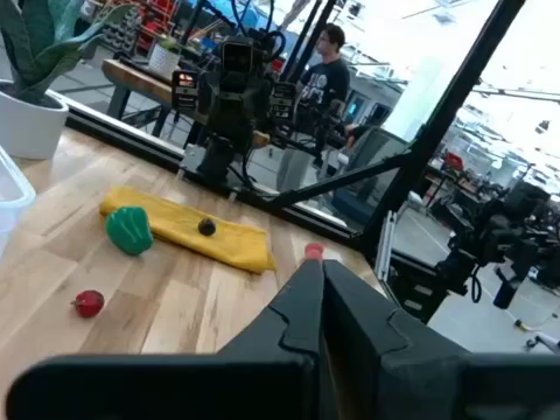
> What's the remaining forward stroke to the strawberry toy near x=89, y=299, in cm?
Estimated 17.8 centimeters.
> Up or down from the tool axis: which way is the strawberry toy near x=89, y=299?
Move the gripper down.
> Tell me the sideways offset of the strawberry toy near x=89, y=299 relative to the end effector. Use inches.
My estimate is 7.2 inches left.
